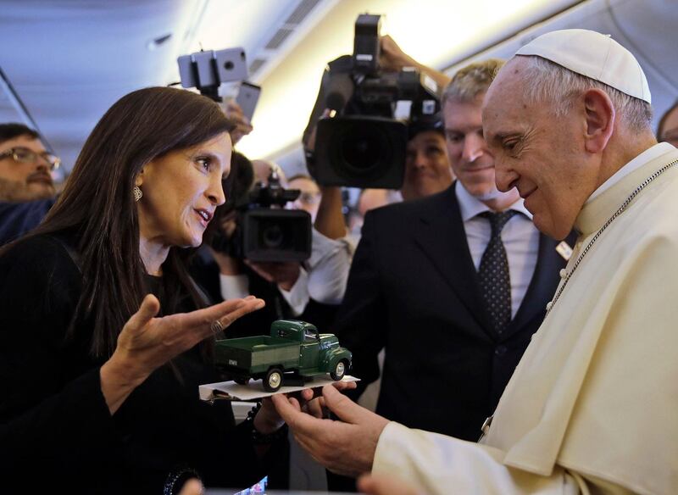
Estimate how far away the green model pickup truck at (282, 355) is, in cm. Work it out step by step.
Opposite edges: (216, 366), (341, 345)
Real span ≈ 30.9 cm
Span in pixels = √((341 − 216)² + (366 − 345)²) = 127 px
Focal length ≈ 730 px
Depth = focal length × real span ÷ span in pixels = 730 × 30.9 ÷ 127 = 177.6 cm
